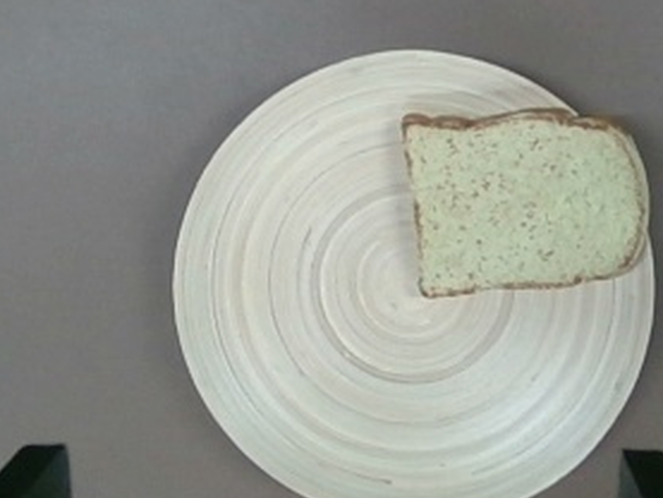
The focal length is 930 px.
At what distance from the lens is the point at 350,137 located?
1.931 ft

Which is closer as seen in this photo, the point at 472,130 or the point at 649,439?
the point at 472,130

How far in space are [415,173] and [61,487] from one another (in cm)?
44.0

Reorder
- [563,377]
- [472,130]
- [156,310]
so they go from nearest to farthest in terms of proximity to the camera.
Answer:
1. [472,130]
2. [563,377]
3. [156,310]

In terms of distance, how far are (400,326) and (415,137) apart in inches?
5.16

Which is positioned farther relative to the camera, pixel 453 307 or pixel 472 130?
pixel 453 307

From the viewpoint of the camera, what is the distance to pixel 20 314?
26.01 inches

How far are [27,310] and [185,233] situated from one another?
139 millimetres

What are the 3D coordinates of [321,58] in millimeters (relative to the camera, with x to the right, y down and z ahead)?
(-6, -126, 608)

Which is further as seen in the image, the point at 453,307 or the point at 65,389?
the point at 65,389

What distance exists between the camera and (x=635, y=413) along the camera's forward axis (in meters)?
0.626

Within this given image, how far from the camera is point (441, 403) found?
623 millimetres

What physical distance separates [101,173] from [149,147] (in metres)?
0.038

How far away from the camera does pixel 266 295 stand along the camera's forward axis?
61.8cm

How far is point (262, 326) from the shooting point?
24.43 inches

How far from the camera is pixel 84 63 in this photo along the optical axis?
0.624 meters

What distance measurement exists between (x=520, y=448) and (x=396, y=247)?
0.153 m

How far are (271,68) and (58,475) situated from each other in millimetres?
485

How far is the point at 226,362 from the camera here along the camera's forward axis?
2.027 feet

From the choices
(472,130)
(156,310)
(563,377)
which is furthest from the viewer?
(156,310)

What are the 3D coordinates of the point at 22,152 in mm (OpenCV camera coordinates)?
(-208, -67, 639)

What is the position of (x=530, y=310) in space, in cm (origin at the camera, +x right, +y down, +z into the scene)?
(12.9, 3.9, 60.2)

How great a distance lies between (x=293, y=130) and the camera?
23.03 inches
